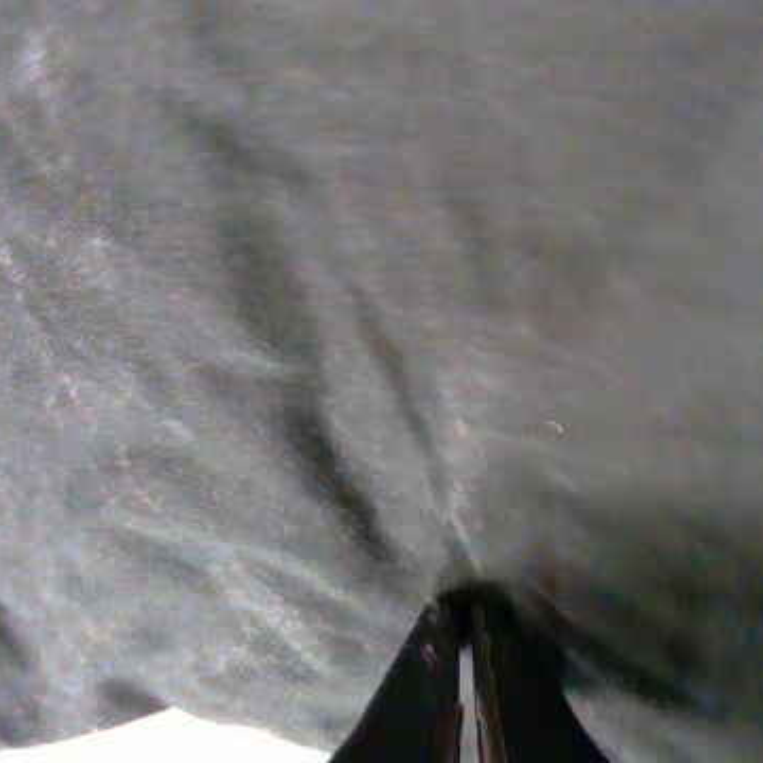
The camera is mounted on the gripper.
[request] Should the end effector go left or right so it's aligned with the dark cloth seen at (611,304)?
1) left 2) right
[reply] 2) right
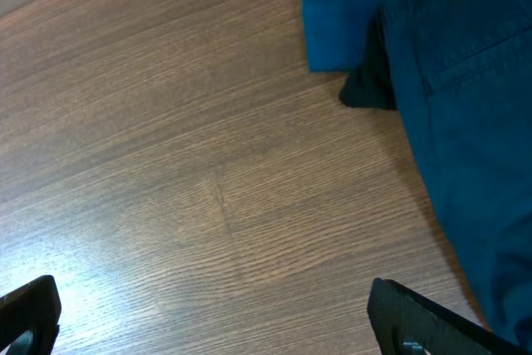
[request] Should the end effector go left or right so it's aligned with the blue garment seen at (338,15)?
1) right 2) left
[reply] 1) right
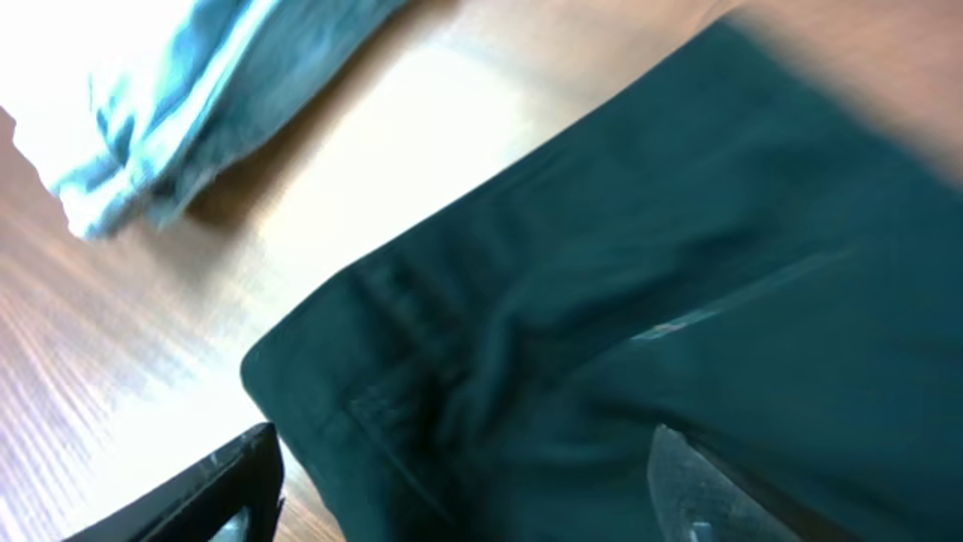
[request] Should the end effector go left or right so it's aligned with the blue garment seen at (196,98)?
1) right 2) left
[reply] 2) left
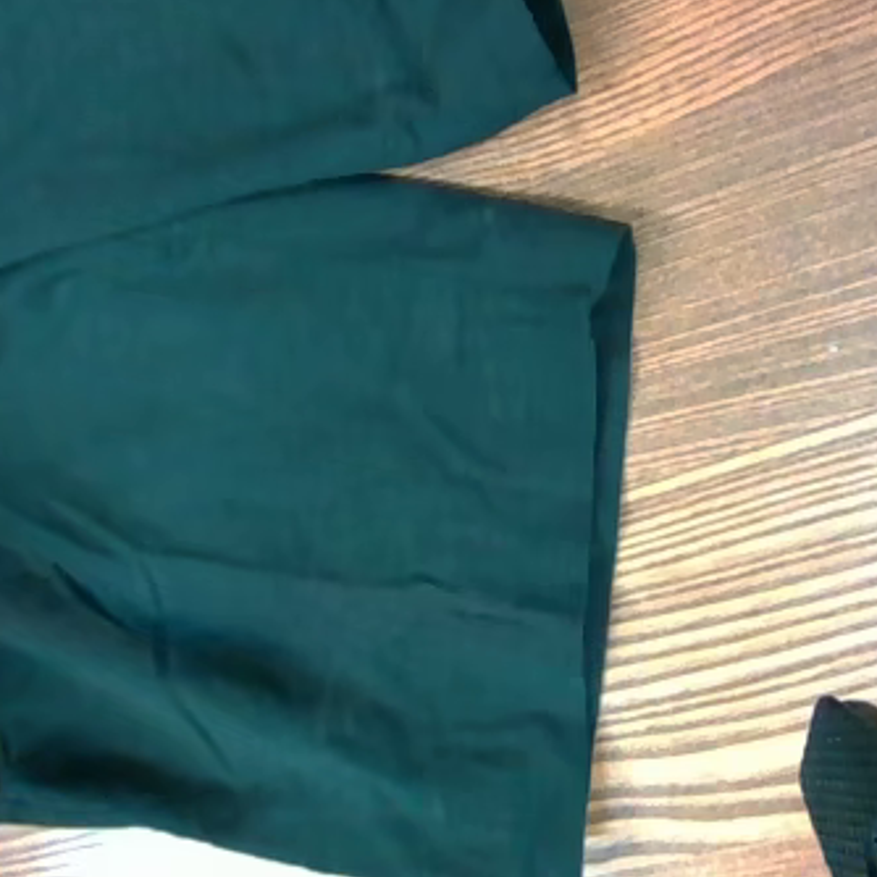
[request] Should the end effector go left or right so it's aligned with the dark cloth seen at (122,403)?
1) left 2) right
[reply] 1) left
